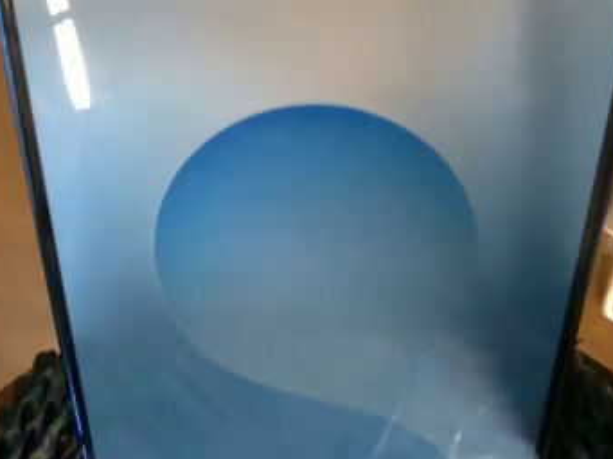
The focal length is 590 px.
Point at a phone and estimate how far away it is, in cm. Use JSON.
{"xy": [322, 42], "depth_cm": 7.0}
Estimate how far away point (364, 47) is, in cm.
7.0
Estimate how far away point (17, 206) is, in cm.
30.2
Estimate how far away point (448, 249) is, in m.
0.081
